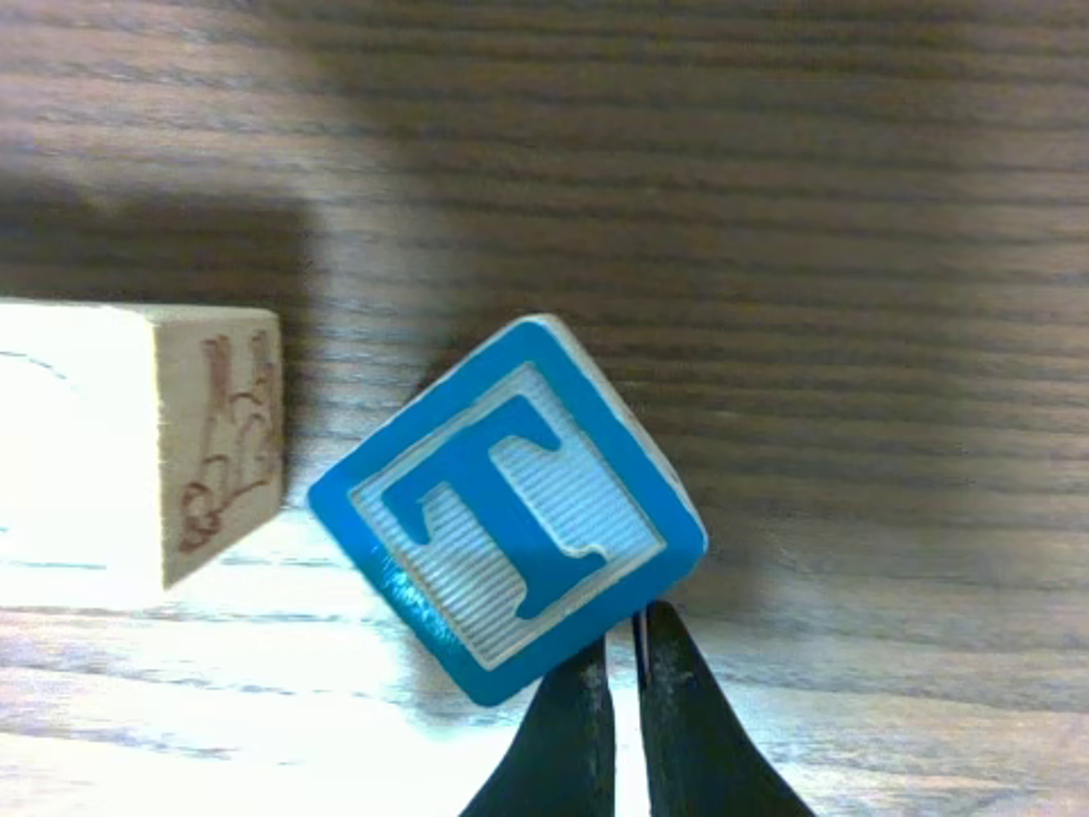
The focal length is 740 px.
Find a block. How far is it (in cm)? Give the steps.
Position in the image: (507, 511)
Opposite edges: (397, 609), (634, 419)
Apparent span = √((634 − 397)² + (609 − 419)²) = 304 px
Actual span ≈ 3.3 cm
Distance = focal length × actual span / apparent span = 740 × 3.3 / 304 = 8.0 cm
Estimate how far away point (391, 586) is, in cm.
7.9
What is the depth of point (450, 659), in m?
0.080
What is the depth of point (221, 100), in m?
0.095
